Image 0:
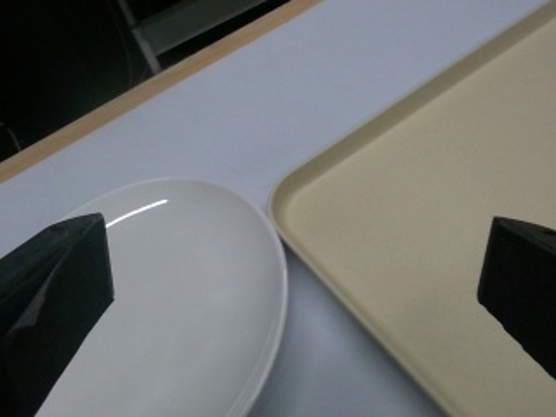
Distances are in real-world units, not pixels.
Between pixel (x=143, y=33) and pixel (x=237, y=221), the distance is 155.1cm.
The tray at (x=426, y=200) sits 21.4cm from the camera.
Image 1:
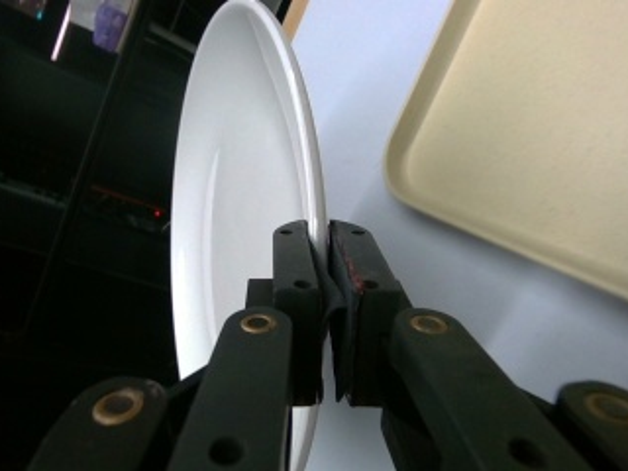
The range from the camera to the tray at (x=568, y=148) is 18.4cm.
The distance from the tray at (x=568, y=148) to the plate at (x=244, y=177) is 14.3cm.
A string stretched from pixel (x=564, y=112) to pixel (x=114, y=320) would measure 132.7cm.
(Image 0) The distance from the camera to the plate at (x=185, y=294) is 21.1cm.
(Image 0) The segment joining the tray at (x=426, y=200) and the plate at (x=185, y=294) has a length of 14.5cm.
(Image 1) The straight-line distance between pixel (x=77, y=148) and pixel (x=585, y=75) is 183.2cm.
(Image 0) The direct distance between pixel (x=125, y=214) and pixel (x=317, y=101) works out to 17.2cm.
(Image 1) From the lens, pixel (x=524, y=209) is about 19.1cm away.
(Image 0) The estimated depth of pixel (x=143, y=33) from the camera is 150.3cm.
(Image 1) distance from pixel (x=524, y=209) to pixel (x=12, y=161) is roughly 196.3cm
